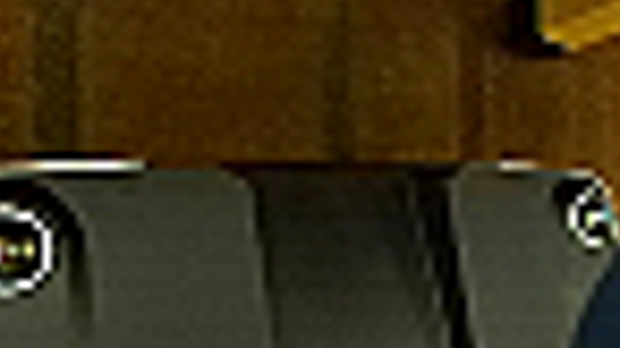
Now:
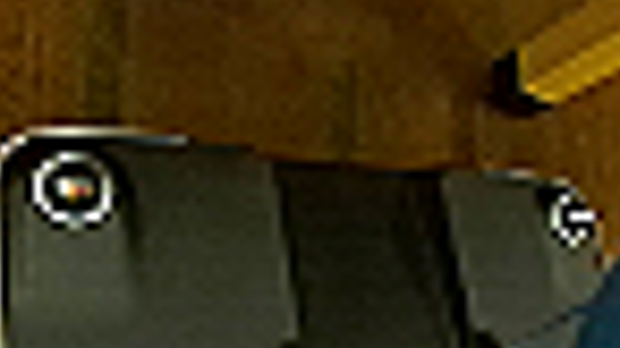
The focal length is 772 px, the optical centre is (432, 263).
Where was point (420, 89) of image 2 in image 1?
[425, 31]
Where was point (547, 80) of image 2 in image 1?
[568, 29]
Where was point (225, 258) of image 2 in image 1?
[192, 314]
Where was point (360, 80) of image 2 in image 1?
[357, 24]
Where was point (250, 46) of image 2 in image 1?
out of view
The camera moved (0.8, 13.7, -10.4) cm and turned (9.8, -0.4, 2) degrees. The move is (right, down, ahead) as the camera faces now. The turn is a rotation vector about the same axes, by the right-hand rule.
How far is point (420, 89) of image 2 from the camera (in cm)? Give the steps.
Same point in image 1: (425, 31)
Lens distortion: small
Without the rotation = (425, 31) rotated by (-9.8, 0.4, -2) degrees = (425, 169)
Parallax in y = 169 − 89 = 80 px
Pixels from centre = 169 − 263 = -94 px
Depth = (focal length × move down − pixels from centre × move ahead) ÷ parallax = (772 × 13.7 − (-94) × (-10.4)) ÷ 80 = (10576.4 − 977.6) ÷ 80 = 9598.8 ÷ 80 = 120.0 cm
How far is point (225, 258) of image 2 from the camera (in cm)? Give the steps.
Same point in image 1: (192, 314)
Lens distortion: small
Without the rotation = (192, 314) rotated by (-9.8, 0.4, -2) degrees = (196, 458)
Parallax in y = 458 − 258 = 200 px
Pixels from centre = 458 − 263 = 195 px
Depth = (focal length × move down − pixels from centre × move ahead) ÷ parallax = (772 × 13.7 − 195 × (-10.4)) ÷ 200 = (10576.4 − (-2028)) ÷ 200 = 12604.4 ÷ 200 = 63.0 cm
